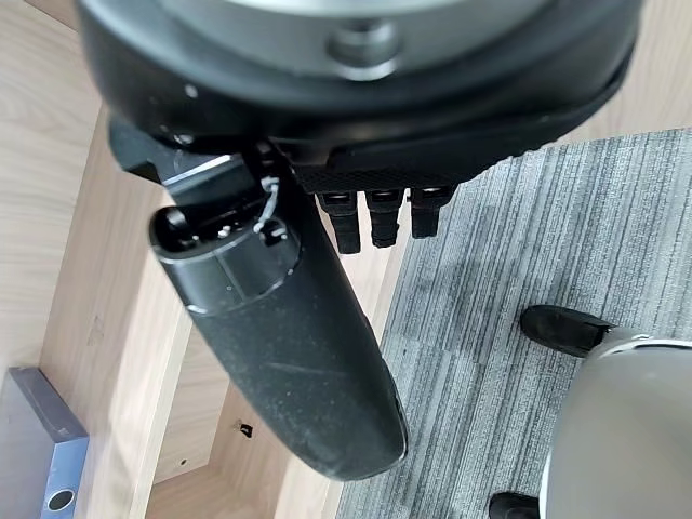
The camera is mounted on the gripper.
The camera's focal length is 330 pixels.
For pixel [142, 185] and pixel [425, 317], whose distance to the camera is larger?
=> Pixel [425, 317].
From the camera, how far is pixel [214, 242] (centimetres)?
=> 6.1 centimeters.
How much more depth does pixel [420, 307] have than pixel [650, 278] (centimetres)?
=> 17.3 centimeters.
